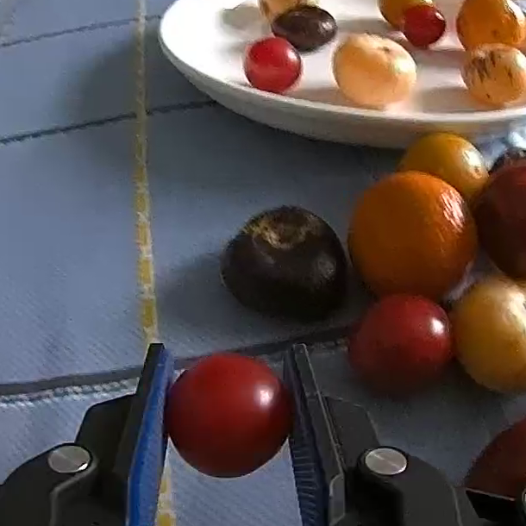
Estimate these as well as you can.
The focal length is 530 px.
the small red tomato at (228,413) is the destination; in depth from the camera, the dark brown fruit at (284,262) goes closer
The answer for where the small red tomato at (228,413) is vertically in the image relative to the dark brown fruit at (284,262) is down.
